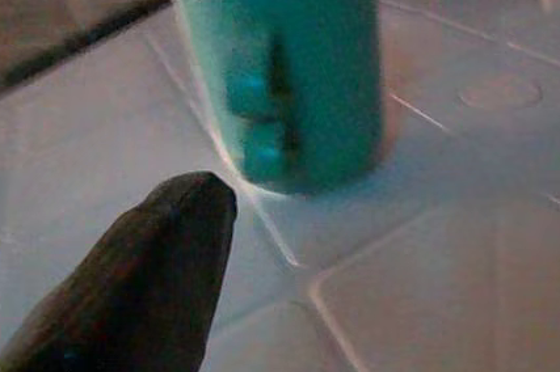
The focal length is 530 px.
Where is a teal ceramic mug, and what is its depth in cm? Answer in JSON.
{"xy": [281, 24], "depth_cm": 18.8}
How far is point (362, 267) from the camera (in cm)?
19.1
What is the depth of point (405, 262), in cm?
19.1
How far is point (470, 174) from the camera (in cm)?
23.4
